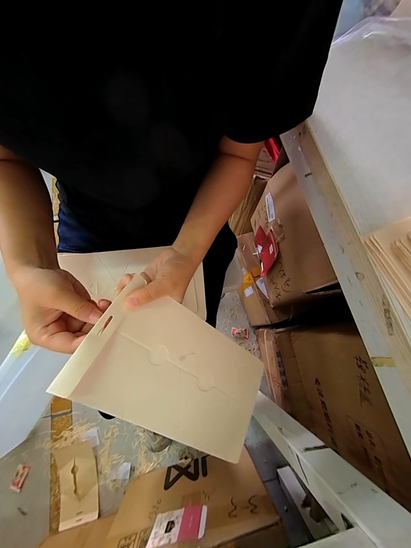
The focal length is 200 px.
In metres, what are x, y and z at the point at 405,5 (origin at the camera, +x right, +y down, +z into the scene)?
(0.266, -0.357, 0.260)

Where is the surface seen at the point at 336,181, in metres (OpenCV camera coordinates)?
(0.150, -0.106, 0.224)

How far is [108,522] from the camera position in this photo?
65.5 centimetres

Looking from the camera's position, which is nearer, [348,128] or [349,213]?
[349,213]

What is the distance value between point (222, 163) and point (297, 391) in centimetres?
64.4

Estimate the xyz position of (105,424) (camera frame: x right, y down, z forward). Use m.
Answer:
(-0.377, 0.567, 0.737)

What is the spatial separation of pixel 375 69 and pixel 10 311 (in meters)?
1.302

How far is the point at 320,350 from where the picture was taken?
0.481m

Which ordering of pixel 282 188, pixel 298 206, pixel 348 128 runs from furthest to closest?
pixel 282 188 → pixel 298 206 → pixel 348 128

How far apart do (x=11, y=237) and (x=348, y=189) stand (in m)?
0.397

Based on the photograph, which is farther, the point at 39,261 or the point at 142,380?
the point at 39,261

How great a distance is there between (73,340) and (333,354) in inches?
19.42

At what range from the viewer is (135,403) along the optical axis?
7.80 inches

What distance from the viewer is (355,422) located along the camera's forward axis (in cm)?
39.2

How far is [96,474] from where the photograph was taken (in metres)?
0.709

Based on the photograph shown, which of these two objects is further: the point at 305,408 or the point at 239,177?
the point at 305,408

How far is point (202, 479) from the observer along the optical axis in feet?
2.034

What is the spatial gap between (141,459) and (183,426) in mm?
752

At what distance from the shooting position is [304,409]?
1.889 ft

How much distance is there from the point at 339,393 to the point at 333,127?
1.634ft

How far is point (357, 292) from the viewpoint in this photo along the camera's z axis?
9.43 inches

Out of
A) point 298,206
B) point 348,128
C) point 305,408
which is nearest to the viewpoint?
point 348,128

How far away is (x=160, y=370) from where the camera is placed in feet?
0.716
